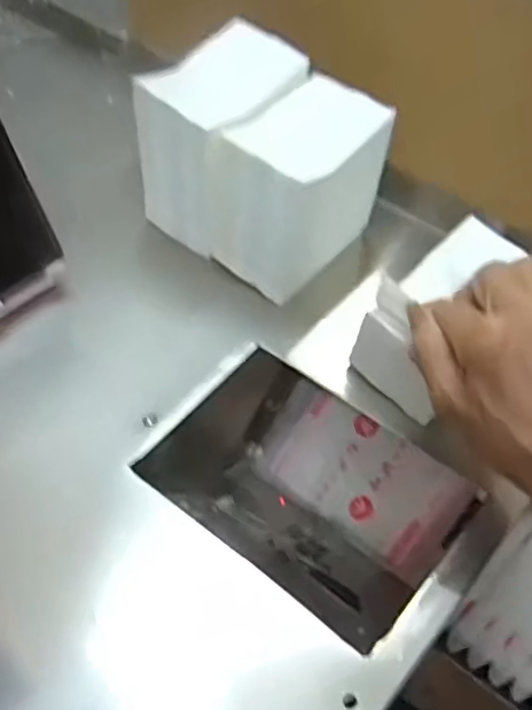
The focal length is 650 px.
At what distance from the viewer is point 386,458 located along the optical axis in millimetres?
515

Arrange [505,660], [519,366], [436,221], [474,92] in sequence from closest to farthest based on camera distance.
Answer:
[519,366], [505,660], [474,92], [436,221]

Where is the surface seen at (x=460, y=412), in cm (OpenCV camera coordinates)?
(9.6, 3.0, 32.8)

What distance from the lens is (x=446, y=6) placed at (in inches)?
17.63

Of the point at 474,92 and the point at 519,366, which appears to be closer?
the point at 519,366

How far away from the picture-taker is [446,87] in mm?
469

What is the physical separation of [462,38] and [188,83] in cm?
17.5

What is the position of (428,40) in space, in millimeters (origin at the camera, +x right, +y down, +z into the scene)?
(104, -202, 464)

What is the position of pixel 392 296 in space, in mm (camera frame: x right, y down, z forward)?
(72, -32, 386)

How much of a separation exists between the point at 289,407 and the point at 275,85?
0.24m

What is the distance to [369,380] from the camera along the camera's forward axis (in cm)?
42.1

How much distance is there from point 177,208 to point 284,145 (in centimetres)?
10.5

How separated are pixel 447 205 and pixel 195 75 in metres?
0.20

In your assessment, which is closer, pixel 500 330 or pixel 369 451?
pixel 500 330

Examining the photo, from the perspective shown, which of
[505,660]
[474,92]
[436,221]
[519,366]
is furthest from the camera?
[436,221]

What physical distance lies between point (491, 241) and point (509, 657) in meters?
0.26

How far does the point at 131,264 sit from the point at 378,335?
21.3 cm

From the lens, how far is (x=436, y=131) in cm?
48.6

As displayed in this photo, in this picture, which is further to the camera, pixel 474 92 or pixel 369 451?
pixel 369 451

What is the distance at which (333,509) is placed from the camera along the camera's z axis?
1.715 feet

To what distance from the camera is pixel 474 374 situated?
321 mm

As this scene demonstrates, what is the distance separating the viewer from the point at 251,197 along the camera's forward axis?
1.402 ft

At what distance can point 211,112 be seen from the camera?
0.42 m
